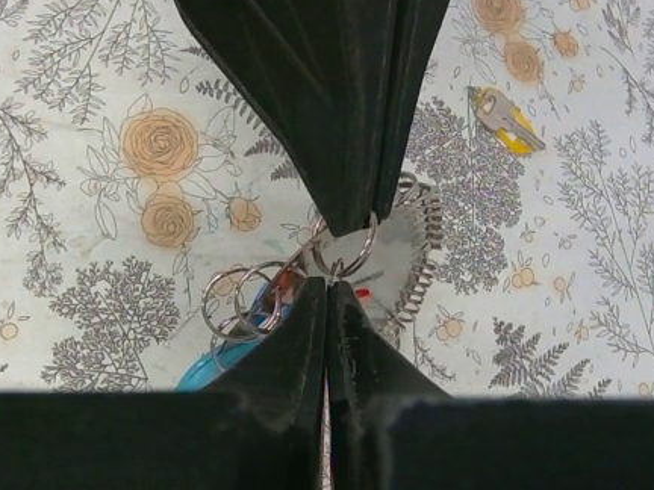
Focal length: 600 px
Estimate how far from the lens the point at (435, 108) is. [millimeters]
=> about 358 mm
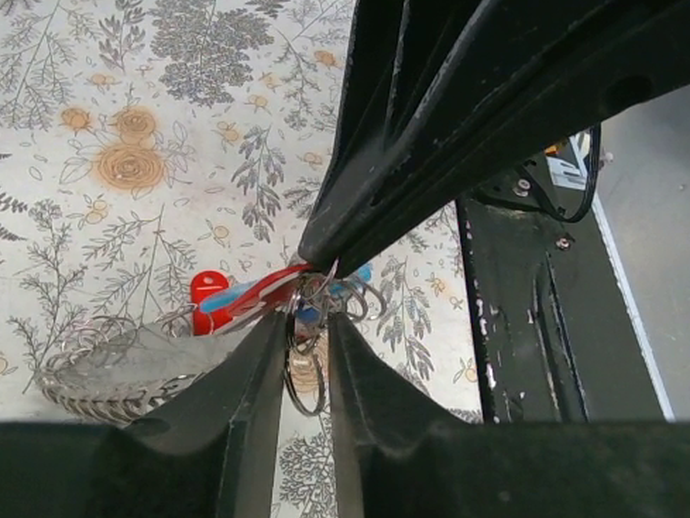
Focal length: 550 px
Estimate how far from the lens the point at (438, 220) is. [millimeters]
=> about 405 mm
